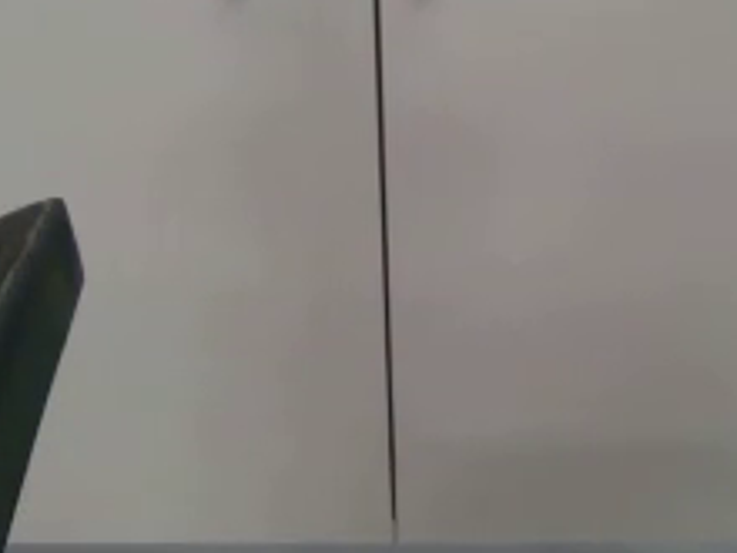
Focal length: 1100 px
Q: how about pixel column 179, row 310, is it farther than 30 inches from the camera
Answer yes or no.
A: no
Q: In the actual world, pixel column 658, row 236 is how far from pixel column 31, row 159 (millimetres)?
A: 305 millimetres
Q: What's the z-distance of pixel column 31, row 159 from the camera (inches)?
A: 20.3 inches
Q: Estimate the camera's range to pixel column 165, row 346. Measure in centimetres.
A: 59.5 centimetres
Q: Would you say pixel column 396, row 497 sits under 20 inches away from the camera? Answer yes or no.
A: no
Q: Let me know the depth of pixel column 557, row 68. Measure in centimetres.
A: 48.1 centimetres
